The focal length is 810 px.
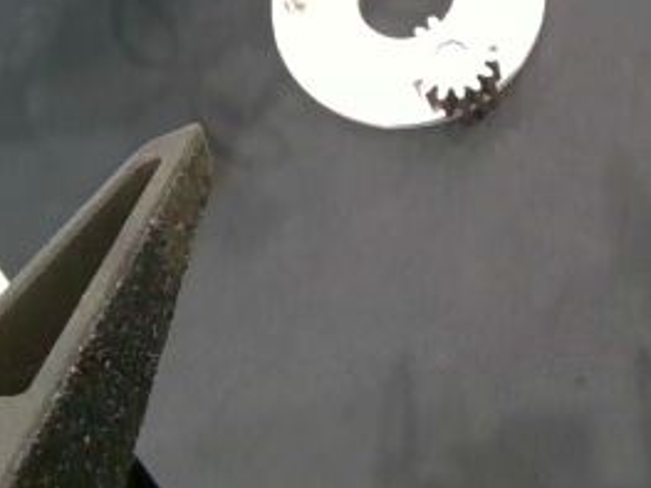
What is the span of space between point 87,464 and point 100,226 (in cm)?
3.0

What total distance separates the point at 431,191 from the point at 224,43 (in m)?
0.136

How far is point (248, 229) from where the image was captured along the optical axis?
396 millimetres

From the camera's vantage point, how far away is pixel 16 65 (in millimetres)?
452

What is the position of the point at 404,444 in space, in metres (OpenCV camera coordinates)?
(0.036, 0.087, 0.357)

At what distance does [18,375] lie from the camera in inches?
3.58

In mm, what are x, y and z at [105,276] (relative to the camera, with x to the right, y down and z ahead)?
(-24, 3, 96)

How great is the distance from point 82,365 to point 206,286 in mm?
312

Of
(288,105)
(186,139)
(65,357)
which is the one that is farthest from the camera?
(288,105)

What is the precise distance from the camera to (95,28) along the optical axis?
0.443m

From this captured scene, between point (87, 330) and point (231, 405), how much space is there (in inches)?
11.91

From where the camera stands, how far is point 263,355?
1.256 feet

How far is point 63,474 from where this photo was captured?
0.083 metres

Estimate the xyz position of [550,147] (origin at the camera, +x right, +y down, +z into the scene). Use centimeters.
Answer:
(10.5, -4.5, 36.1)

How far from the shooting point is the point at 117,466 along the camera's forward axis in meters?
0.096

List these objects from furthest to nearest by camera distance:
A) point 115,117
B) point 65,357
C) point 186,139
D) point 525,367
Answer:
point 115,117 > point 525,367 > point 186,139 > point 65,357

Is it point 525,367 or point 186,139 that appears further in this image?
point 525,367

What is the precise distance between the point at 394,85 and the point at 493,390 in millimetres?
149

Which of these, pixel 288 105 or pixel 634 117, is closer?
pixel 634 117

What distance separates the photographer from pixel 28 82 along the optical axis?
1.469ft

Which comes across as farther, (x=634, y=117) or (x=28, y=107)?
(x=28, y=107)

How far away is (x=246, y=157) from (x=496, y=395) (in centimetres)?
16.6

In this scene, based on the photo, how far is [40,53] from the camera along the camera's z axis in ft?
1.474
